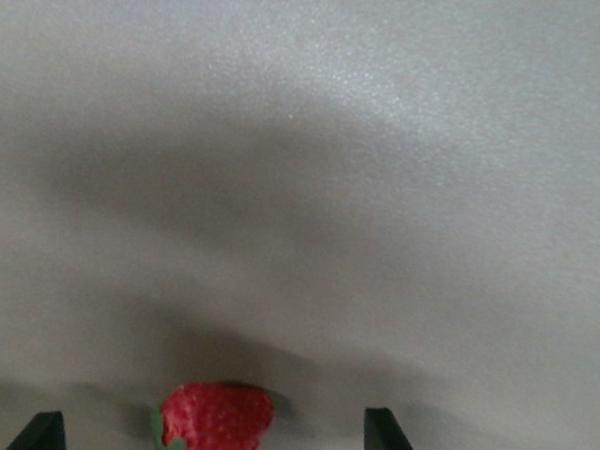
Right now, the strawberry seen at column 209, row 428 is 25mm from the gripper tips.
